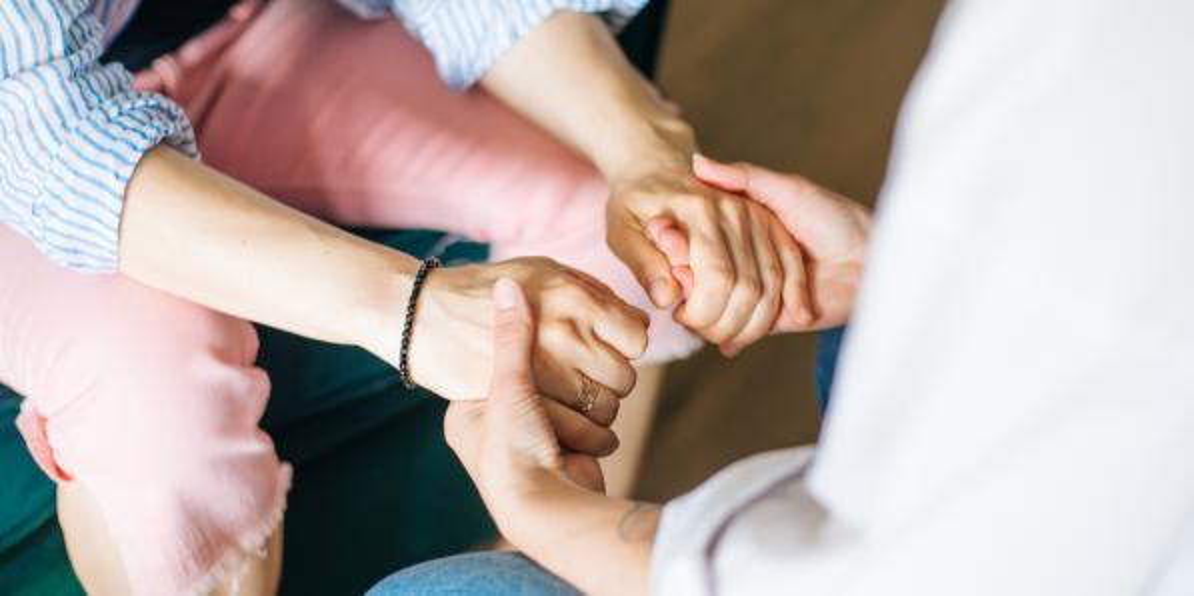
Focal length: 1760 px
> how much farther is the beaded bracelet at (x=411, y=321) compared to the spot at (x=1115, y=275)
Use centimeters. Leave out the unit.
27.3
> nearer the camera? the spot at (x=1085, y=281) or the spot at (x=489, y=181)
spot at (x=1085, y=281)
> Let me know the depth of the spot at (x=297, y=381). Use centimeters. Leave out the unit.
92.2
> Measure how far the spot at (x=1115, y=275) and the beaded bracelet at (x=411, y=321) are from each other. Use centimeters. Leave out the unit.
37.0
